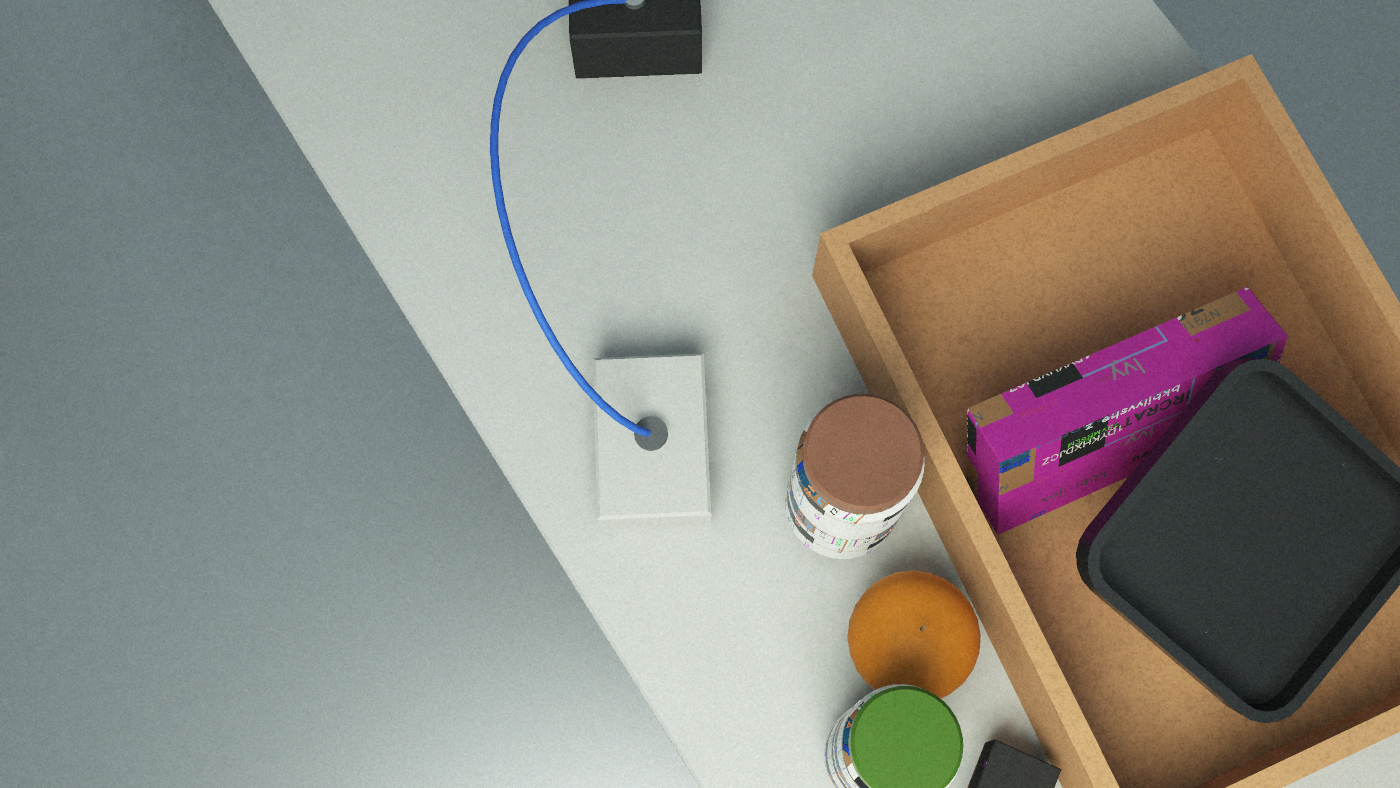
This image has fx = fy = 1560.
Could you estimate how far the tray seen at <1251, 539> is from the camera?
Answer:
~89.1 cm
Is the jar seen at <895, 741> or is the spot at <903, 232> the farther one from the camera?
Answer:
The spot at <903, 232>
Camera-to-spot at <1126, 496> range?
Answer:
~86.7 cm
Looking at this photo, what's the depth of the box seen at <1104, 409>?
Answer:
~89.6 cm
